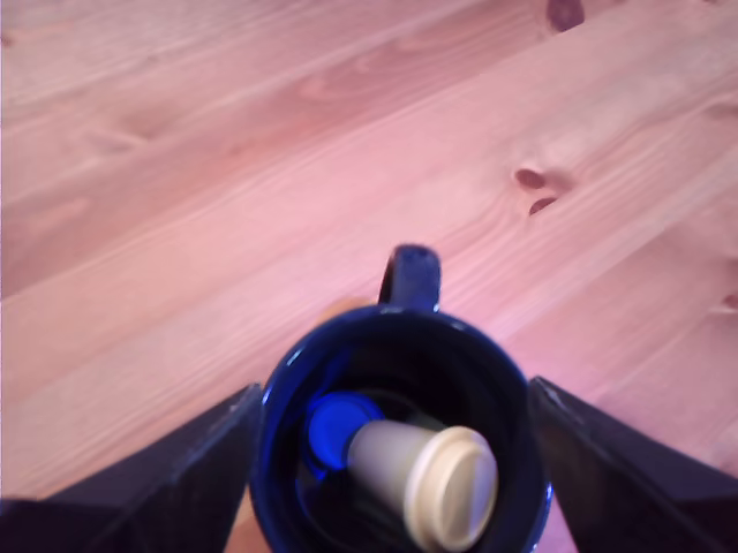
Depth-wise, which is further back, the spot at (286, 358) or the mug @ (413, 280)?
mug @ (413, 280)

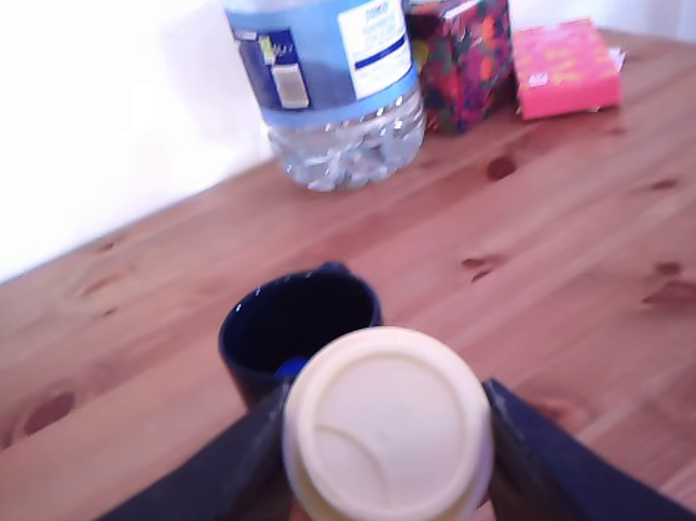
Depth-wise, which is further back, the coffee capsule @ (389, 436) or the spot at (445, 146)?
spot at (445, 146)

